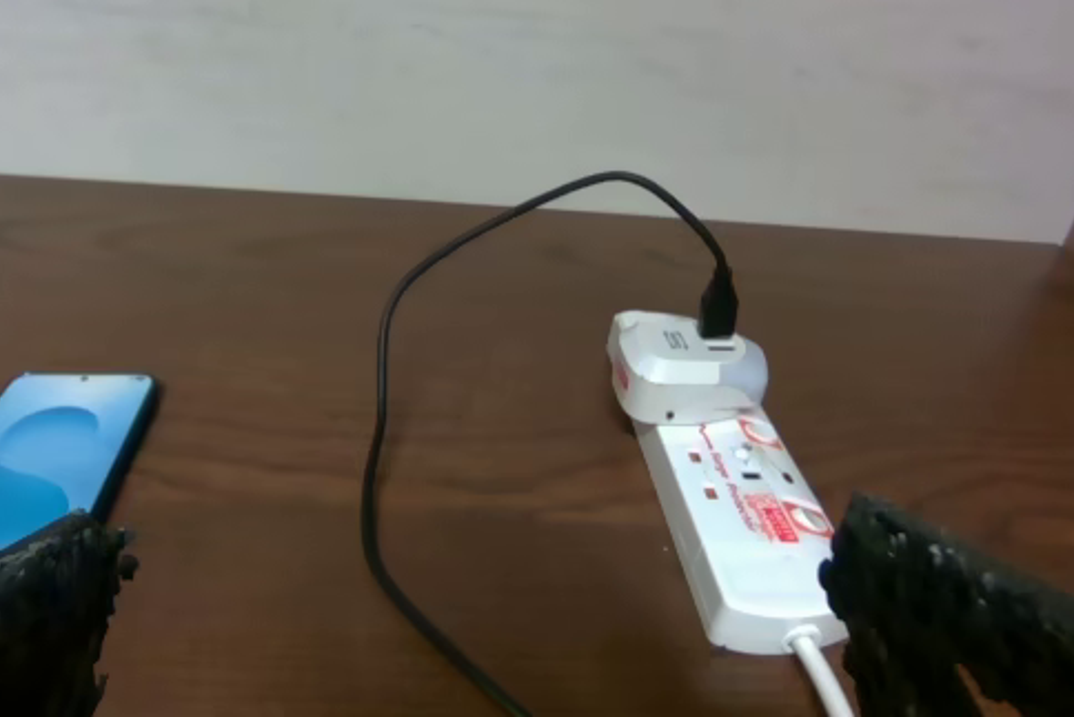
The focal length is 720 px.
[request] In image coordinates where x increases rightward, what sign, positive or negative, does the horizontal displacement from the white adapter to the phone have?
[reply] negative
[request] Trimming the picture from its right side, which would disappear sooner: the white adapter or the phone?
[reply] the white adapter
